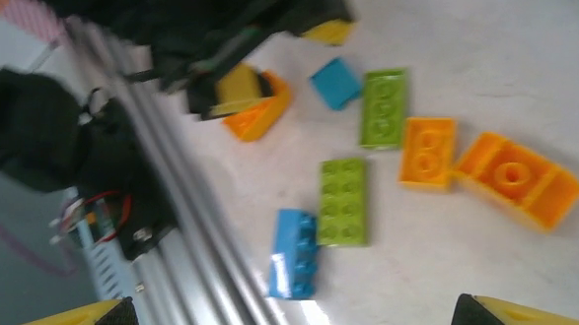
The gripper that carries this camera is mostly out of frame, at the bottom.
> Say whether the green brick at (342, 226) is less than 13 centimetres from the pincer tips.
No
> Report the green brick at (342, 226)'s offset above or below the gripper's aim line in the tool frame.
Down: 8.3 centimetres
